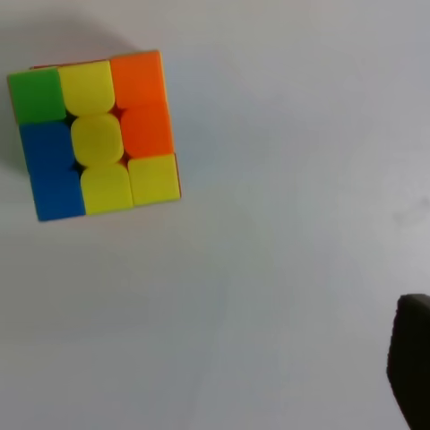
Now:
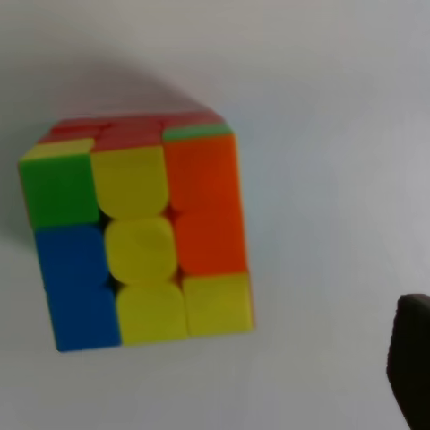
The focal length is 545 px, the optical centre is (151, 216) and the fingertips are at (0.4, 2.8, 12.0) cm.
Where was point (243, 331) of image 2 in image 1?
[173, 200]
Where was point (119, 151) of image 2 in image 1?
[78, 66]
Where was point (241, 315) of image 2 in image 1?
[171, 187]
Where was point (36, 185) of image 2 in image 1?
[20, 92]
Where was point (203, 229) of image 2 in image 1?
[140, 122]
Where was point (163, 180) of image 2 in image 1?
[110, 86]
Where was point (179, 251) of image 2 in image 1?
[124, 139]
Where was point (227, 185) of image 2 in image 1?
[155, 89]
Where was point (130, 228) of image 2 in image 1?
[89, 123]
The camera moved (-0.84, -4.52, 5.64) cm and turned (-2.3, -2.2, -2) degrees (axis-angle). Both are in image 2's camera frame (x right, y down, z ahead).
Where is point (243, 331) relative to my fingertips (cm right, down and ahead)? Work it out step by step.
In image 1: (173, 200)
Lens distortion: small
With the camera's turn undone = (173, 200) rotated by (2.3, 2.2, 2) degrees = (195, 179)
Parallax in y = 179 - 331 = -152 px
Pixels from centre = 179 - 216 = -37 px
Depth = (focal length * move down - pixels from centre * move ahead) / parallax = (545 * (-4.52) - (-37) * 5.64) / (-152) = (-2463.4 - (-208.68)) / (-152) = -2254.72 / (-152) = 14.8 cm
Right of the camera = (x - centre x) * depth / focal length = (243 - 151) * 14.8 / 545 = 2.5 cm
Down from the camera = (y - centre y) * depth / focal length = (331 - 216) * 14.8 / 545 = 3.1 cm
Offset = (right, down, depth) - fingertips = (2.5, 3.1, 14.8) - (0.4, 2.8, 12.0) = (2.1, 0.3, 2.8) cm
Would the fingertips close on that exact spot? no
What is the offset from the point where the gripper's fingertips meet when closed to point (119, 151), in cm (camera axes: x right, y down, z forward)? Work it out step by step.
In image 1: (78, 66)
Lens distortion: small
With the camera's turn undone = (78, 66) rotated by (2.3, 2.2, 2) degrees = (104, 41)
Parallax in y = 41 - 151 = -110 px
Pixels from centre = 41 - 216 = -175 px
Depth = (focal length * move down - pixels from centre * move ahead) / parallax = (545 * (-4.52) - (-175) * 5.64) / (-110) = (-2463.4 - (-987)) / (-110) = -1476.4 / (-110) = 13.4 cm
Right of the camera = (x - centre x) * depth / focal length = (119 - 151) * 13.4 / 545 = -0.8 cm
Down from the camera = (y - centre y) * depth / focal length = (151 - 216) * 13.4 / 545 = -1.6 cm
Offset = (right, down, depth) - fingertips = (-0.8, -1.6, 13.4) - (0.4, 2.8, 12.0) = (-1.2, -4.4, 1.4) cm
Would the fingertips close on that exact spot? no
